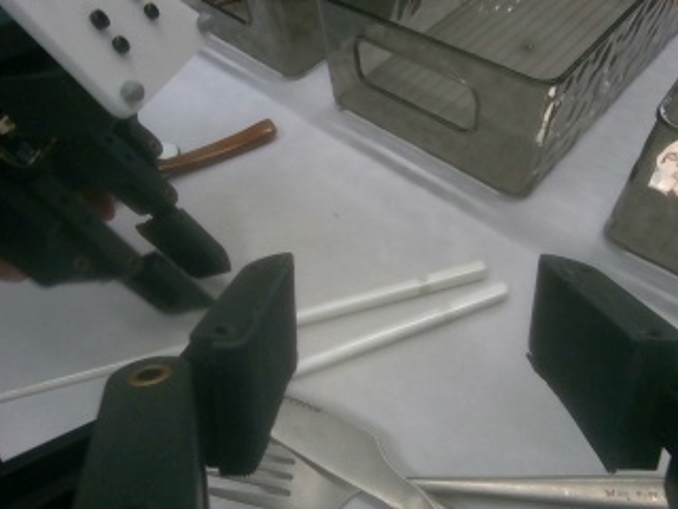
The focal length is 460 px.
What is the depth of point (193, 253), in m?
0.22
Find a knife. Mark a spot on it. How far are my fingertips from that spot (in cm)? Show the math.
Where the fingertips would meet: at (408, 281), depth ≈ 11.2 cm
Knife: at (325, 440), depth ≈ 18.4 cm
Ahead = object depth - fingertip depth = 18.4 - 11.2 = 7.2 cm
Right of the fingertips ≈ -2.8 cm
Down from the fingertips ≈ 6.8 cm
Total distance = √(ahead² + right² + down²) = √(7.2² + (-2.8)² + 6.8²) = 10.3 cm
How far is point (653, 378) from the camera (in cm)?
7.0
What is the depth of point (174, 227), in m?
0.21
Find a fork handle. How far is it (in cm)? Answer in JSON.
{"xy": [626, 484], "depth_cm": 17.2}
